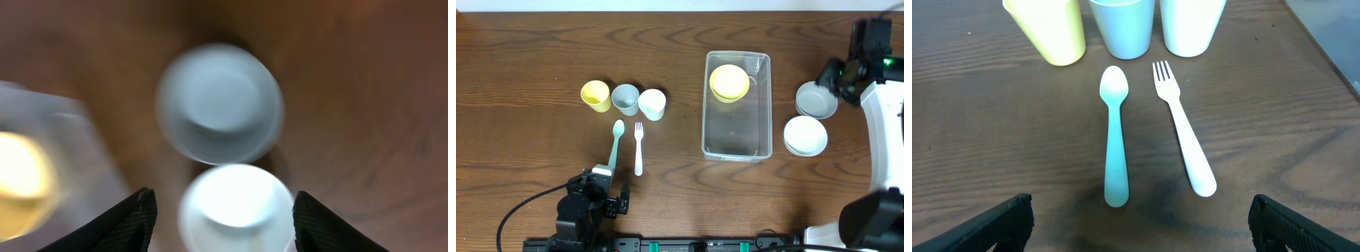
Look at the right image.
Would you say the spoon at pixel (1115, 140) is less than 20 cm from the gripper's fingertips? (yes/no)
Yes.
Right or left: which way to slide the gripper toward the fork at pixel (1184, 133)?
right
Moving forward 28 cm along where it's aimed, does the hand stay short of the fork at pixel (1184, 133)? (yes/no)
No.
